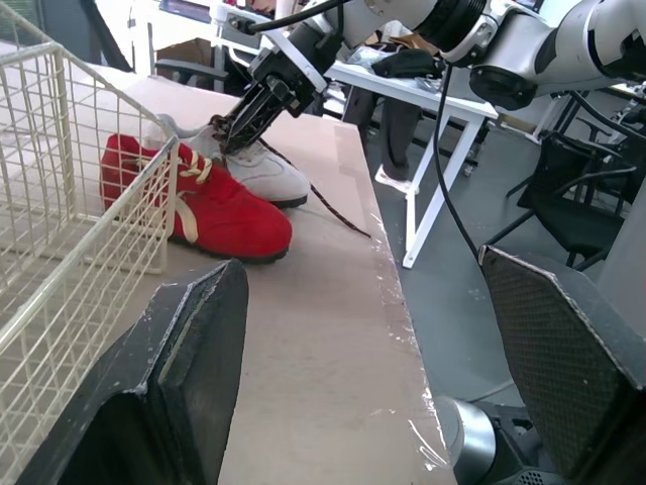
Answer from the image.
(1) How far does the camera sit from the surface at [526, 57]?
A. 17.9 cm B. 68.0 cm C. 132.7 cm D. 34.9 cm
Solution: D
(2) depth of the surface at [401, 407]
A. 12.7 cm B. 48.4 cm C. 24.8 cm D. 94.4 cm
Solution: C
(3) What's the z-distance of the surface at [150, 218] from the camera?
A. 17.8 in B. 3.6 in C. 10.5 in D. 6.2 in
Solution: C
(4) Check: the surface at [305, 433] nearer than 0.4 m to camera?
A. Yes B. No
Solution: A
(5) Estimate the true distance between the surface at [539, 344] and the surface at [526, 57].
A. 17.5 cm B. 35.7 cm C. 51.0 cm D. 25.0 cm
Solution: B
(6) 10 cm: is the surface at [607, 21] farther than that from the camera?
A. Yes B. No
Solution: A
